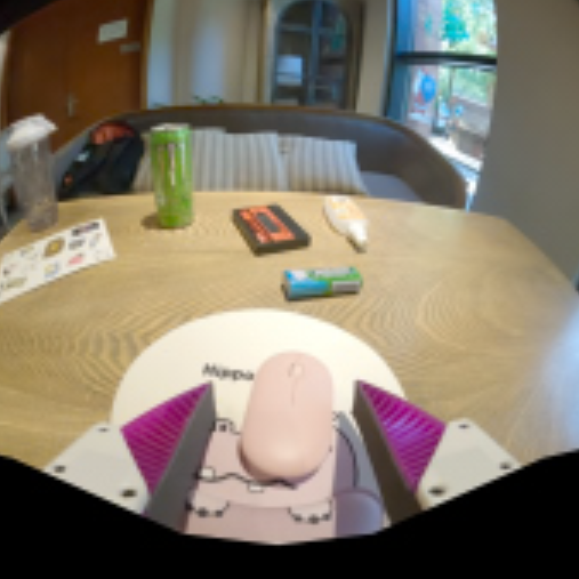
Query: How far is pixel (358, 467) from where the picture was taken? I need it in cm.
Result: 17.9cm
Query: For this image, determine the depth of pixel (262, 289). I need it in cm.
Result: 32.9cm
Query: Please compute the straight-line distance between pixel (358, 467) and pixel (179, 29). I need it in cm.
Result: 314.6cm
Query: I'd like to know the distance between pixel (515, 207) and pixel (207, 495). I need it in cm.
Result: 135.1cm
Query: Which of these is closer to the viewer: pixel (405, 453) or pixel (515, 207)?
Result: Pixel (405, 453)
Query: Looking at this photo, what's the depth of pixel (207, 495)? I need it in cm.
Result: 15.0cm
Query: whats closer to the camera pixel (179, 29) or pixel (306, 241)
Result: Pixel (306, 241)
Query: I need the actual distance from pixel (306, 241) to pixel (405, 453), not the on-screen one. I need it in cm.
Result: 33.6cm
